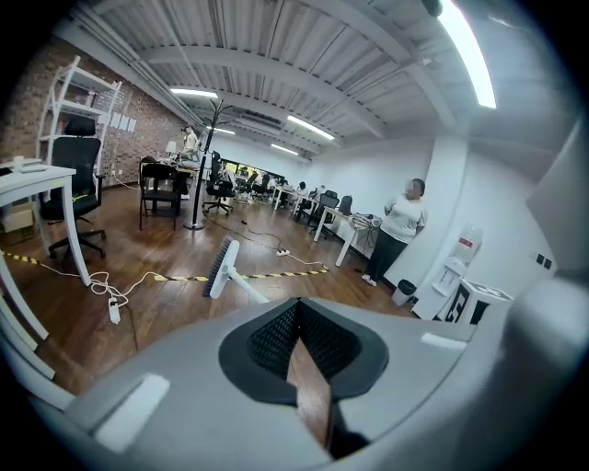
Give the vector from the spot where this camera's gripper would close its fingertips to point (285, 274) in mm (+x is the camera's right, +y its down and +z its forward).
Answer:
(-112, 404, 1365)

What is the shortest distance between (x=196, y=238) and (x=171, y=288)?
0.848 meters

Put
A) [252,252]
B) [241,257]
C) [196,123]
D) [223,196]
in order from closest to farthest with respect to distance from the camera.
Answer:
[241,257] < [252,252] < [223,196] < [196,123]

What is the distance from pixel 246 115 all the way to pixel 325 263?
4.949 m

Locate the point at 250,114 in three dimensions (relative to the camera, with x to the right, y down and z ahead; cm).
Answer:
(-143.6, -382.3, 357.8)

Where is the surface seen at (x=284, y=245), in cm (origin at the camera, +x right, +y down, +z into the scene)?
(-16.7, 19.9, 219.8)

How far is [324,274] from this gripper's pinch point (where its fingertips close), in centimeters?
172.0

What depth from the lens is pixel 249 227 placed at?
2407mm

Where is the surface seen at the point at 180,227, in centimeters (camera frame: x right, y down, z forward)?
(-154.2, -6.8, 156.7)

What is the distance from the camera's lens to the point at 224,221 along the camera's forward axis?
2283 millimetres

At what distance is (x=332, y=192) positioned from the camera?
3.482 metres

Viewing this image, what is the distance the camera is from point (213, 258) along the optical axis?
1282mm

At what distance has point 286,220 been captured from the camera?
3787 mm

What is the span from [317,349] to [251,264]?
4.817 feet

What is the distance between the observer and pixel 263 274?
1.349 m

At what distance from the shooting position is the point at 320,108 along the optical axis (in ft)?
8.693

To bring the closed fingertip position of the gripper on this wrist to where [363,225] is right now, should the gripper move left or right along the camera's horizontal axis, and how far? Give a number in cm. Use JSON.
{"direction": "right", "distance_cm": 97.9}

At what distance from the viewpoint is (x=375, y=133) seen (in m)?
2.433

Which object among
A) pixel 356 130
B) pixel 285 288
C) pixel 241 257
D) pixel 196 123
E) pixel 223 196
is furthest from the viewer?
pixel 196 123

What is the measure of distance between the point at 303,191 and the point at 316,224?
131.6 centimetres

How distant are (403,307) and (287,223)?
9.596 feet

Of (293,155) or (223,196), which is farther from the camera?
(293,155)

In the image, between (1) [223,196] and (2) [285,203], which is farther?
(2) [285,203]

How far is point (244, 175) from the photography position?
5.015 meters

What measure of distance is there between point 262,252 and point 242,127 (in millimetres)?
5438

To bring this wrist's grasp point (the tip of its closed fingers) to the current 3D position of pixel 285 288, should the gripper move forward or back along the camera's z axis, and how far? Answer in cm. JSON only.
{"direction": "forward", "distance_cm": 115.2}

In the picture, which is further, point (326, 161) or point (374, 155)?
point (326, 161)
